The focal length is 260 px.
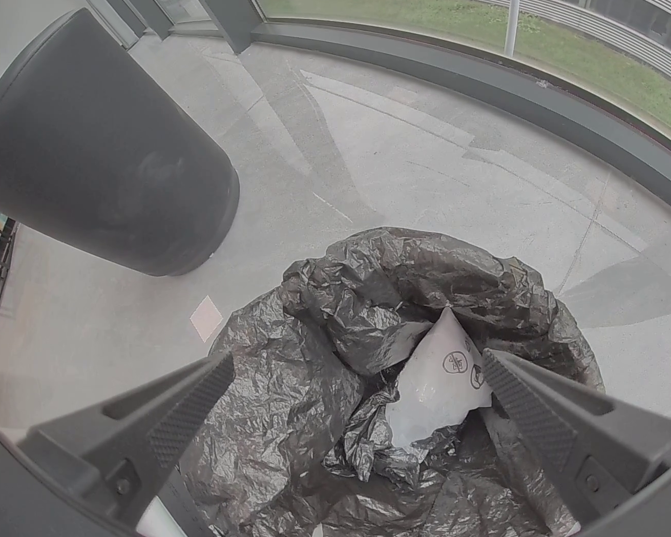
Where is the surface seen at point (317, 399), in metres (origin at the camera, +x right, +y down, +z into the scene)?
(-0.012, 0.084, 0.167)

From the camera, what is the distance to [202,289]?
0.50 m

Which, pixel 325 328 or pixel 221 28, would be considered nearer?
pixel 325 328

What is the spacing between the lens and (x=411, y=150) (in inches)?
16.82

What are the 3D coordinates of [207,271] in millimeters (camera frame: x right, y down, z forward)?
(-254, 12, 507)

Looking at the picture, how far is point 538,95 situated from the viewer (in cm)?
32.3

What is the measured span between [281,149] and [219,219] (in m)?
0.20

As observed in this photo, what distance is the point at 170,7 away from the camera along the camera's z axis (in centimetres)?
111.6

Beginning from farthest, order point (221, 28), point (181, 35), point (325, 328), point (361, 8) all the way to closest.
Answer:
point (181, 35) > point (221, 28) > point (361, 8) > point (325, 328)

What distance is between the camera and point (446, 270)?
138mm

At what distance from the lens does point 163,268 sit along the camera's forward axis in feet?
1.52

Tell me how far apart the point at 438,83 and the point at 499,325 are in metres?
0.52

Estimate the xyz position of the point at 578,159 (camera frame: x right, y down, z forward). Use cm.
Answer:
(41.0, -16.8, 32.0)

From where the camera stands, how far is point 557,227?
318mm

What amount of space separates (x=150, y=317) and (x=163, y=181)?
34.9 centimetres

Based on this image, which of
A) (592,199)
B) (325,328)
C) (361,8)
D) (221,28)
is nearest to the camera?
(325,328)

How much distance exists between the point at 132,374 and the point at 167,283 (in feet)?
0.79

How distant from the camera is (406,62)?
1.472ft

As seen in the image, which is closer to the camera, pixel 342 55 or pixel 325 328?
pixel 325 328

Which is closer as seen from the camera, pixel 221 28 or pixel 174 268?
pixel 174 268

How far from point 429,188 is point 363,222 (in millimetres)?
121

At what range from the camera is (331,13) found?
1.743ft

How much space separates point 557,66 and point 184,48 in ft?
5.55
